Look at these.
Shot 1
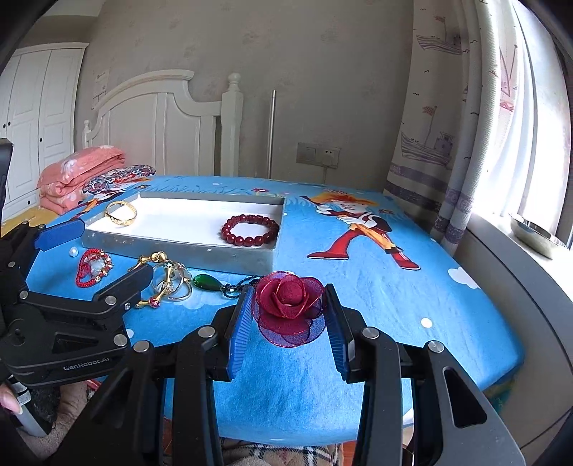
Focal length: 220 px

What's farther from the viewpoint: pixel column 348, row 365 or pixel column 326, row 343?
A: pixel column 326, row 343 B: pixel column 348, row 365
A
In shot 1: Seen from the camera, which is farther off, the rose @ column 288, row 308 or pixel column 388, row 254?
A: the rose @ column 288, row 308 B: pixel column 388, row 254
B
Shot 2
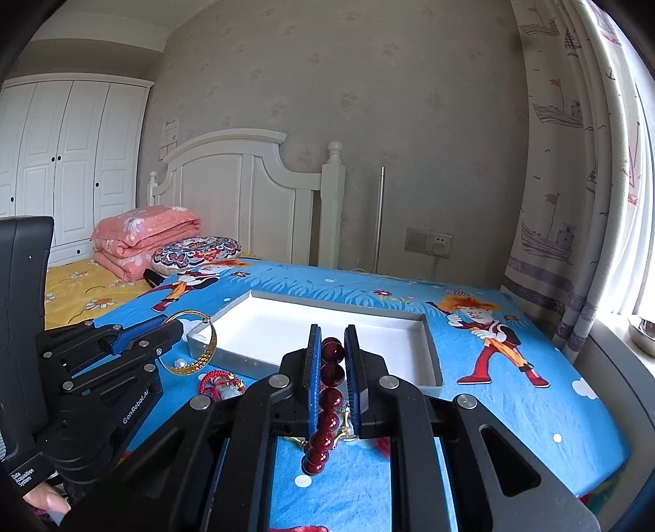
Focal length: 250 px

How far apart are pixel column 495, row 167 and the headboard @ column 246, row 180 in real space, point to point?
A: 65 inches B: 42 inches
B
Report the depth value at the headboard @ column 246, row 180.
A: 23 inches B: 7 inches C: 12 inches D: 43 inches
D
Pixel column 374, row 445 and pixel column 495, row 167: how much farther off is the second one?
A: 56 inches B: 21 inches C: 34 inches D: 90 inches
B
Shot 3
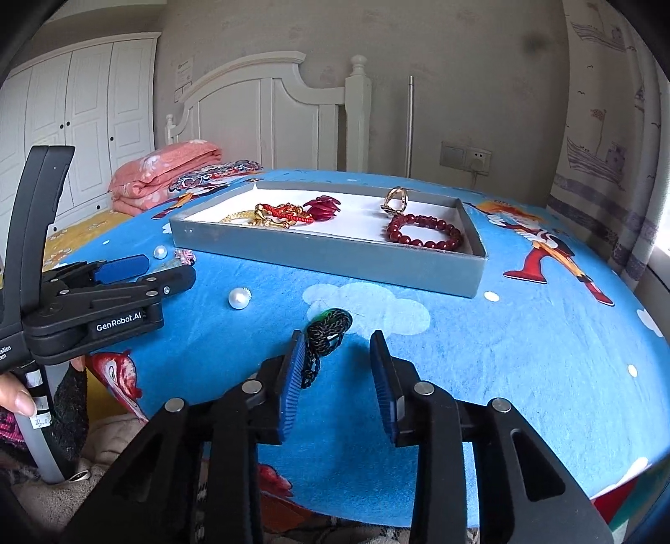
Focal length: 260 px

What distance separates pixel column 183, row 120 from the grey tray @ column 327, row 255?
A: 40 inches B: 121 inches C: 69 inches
C
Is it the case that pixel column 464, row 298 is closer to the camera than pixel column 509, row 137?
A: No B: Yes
B
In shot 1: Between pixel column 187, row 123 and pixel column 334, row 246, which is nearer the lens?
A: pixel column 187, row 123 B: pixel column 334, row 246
B
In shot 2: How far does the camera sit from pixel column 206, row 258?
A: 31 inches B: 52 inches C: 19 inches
A
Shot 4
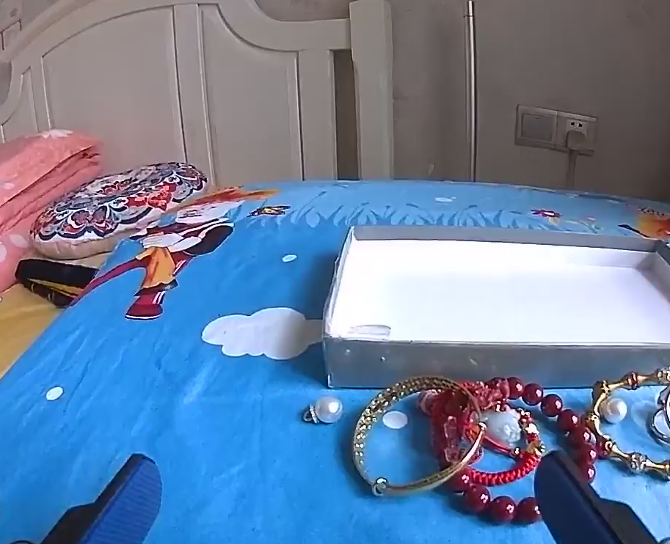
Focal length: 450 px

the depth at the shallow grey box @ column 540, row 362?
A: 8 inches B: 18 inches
A
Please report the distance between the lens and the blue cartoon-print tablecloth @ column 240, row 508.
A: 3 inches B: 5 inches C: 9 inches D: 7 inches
D
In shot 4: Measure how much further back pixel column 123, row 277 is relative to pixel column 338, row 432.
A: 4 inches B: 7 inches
B
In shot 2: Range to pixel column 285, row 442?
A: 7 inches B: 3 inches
A
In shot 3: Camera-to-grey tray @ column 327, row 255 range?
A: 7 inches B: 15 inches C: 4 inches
A
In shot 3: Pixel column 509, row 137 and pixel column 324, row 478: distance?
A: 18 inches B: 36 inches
B
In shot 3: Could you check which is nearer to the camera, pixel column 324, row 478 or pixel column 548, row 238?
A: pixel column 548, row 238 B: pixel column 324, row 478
B
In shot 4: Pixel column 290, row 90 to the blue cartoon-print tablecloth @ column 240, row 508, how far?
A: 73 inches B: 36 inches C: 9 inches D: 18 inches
B
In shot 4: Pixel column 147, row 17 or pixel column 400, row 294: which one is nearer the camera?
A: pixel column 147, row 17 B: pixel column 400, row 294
B
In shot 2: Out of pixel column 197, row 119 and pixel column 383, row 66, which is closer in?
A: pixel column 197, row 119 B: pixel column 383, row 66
B
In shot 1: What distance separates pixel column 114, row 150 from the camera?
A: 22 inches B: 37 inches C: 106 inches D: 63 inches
B
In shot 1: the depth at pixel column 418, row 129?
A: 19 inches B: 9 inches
A
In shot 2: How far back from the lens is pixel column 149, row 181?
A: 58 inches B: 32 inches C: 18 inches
A
